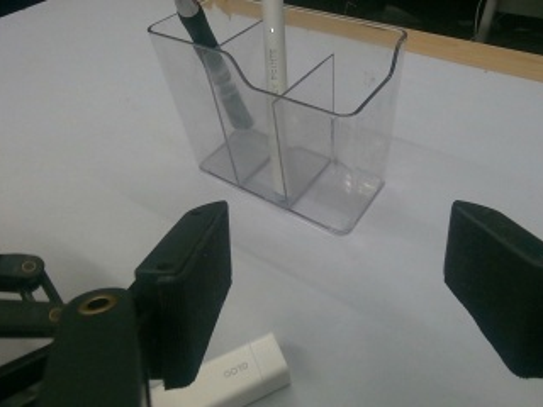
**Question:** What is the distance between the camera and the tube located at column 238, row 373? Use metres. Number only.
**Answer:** 0.154

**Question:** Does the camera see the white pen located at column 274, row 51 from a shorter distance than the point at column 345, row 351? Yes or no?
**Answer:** No

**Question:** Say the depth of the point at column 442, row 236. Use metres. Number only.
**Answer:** 0.214

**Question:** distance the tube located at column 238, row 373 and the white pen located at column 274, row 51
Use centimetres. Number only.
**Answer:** 16.7

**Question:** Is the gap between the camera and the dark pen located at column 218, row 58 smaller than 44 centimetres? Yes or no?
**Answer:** Yes

